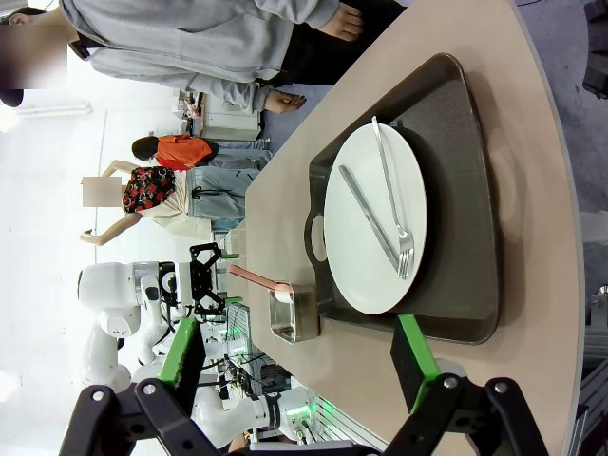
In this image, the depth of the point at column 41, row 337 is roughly 367.2 centimeters.
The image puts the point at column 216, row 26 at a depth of 67.1 centimeters.
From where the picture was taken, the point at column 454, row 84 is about 32.2 centimeters away.
